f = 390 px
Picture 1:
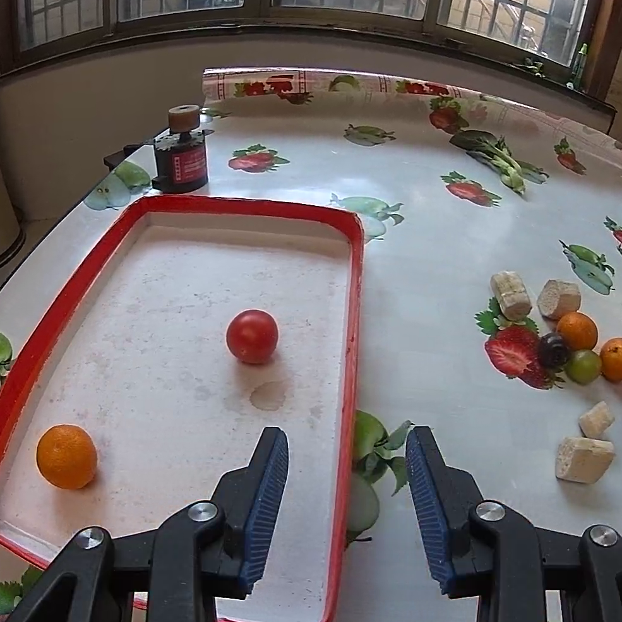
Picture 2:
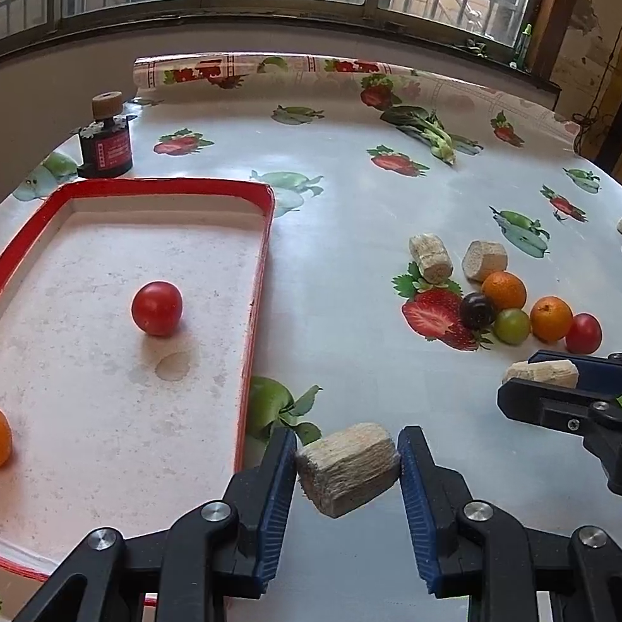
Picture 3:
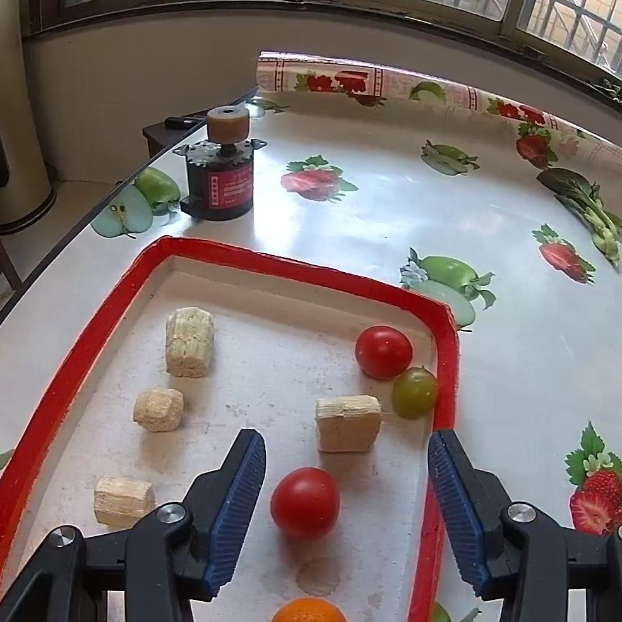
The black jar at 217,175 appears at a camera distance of twenty-seven centimetres.
